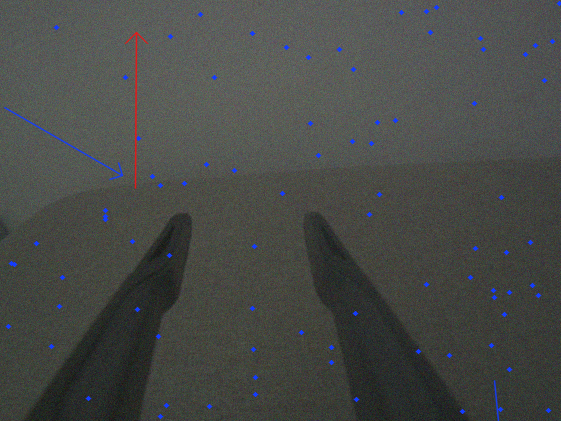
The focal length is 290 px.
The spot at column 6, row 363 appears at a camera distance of 200 mm.
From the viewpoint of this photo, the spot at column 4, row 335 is 221 mm away.
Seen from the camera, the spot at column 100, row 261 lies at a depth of 294 mm.
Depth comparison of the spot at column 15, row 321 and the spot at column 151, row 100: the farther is the spot at column 151, row 100.
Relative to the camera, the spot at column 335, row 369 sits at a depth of 199 mm.
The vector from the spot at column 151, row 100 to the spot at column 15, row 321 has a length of 465 mm.
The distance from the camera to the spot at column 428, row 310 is 233 mm.
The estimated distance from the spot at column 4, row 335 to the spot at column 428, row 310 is 357 mm.
